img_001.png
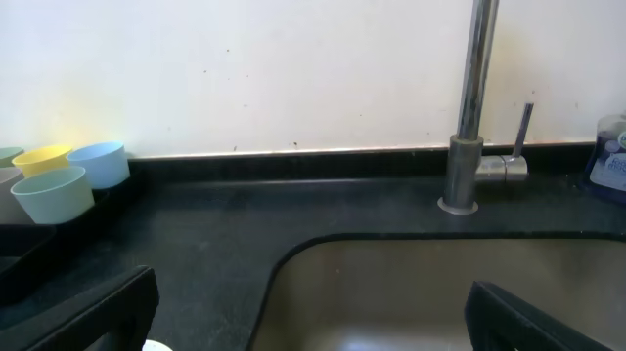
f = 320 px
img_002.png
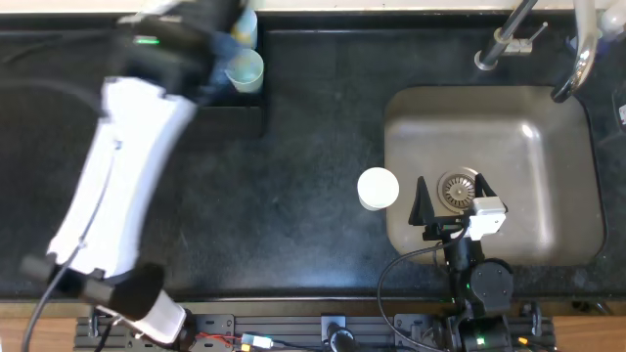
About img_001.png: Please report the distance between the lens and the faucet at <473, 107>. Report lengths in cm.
roughly 35.1 cm

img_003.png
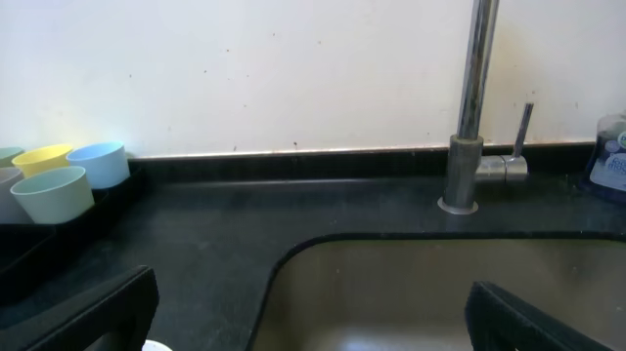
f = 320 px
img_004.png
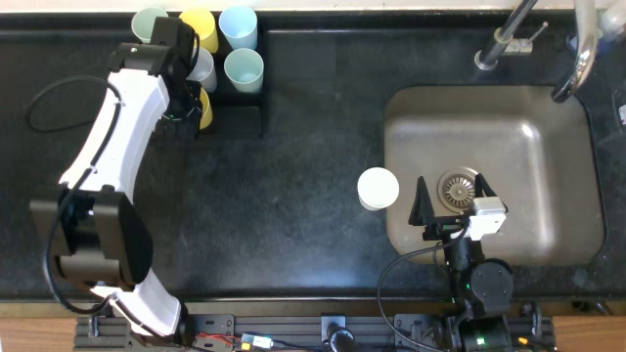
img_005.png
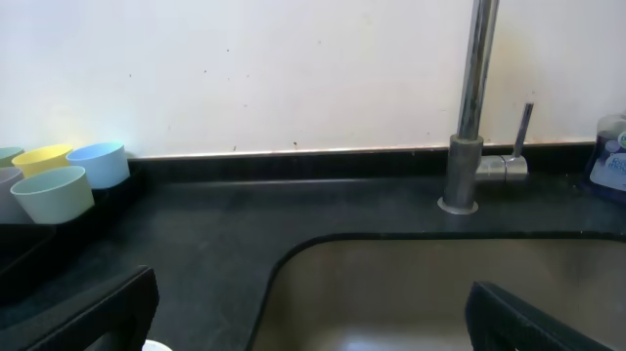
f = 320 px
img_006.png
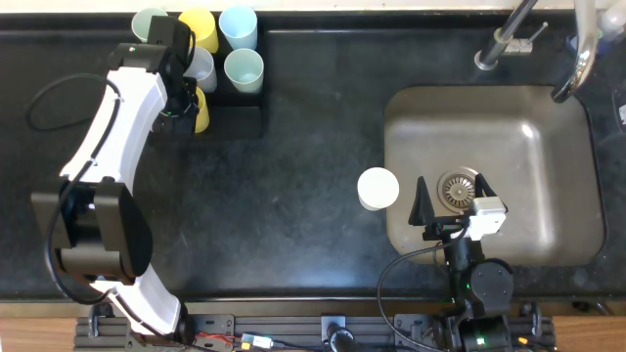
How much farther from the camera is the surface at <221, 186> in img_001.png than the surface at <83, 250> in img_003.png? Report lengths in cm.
12.0 cm

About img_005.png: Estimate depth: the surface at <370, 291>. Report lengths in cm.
roughly 38.6 cm

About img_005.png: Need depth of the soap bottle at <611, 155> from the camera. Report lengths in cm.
roughly 39.3 cm

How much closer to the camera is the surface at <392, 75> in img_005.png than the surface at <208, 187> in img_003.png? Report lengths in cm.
7.7 cm

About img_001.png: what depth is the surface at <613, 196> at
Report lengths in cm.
roughly 40.9 cm

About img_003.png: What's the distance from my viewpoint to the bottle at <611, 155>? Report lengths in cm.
roughly 39.3 cm

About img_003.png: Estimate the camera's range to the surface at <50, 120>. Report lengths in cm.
roughly 52.3 cm

